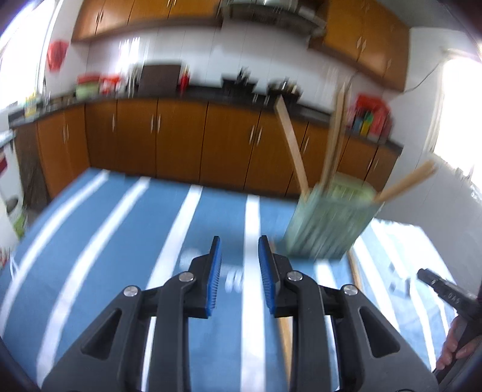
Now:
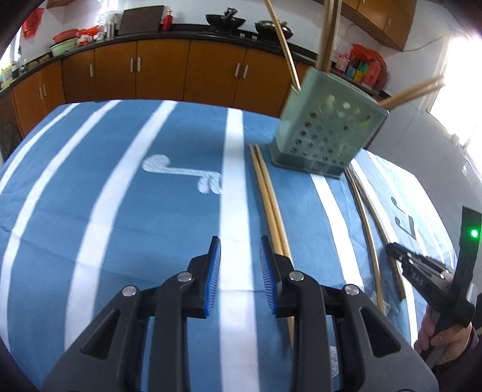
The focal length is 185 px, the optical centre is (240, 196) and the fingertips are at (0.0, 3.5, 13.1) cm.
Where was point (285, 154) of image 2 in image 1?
[294, 248]
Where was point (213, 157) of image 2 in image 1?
[236, 253]
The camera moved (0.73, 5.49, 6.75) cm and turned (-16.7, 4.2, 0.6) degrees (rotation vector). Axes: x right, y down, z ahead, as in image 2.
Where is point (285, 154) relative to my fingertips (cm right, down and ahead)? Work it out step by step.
Same point in image 1: (294, 248)
Lens distortion: too large to triangulate
Estimated depth ~ 23.4 cm
Right of the camera ~ 5.9 cm
Down from the camera ~ -5.5 cm
From the fingertips = (right, down, depth) - fingertips = (5.9, -5.5, 23.4) - (0.0, 3.5, 13.1) = (5.9, -9.0, 10.3) cm
Would the fingertips close on that exact spot? no
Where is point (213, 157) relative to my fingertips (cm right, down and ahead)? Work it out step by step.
Same point in image 1: (236, 253)
Lens distortion: too large to triangulate
Estimated depth ~ 22.7 cm
Right of the camera = (x - centre x) * depth / focal length = (213 - 240) * 22.7 / 185 = -3.3 cm
Down from the camera = (y - centre y) * depth / focal length = (157 - 196) * 22.7 / 185 = -4.8 cm
From the fingertips = (right, down, depth) - fingertips = (-3.3, -4.8, 22.7) - (0.0, 3.5, 13.1) = (-3.3, -8.3, 9.6) cm
Would the fingertips close on that exact spot? no
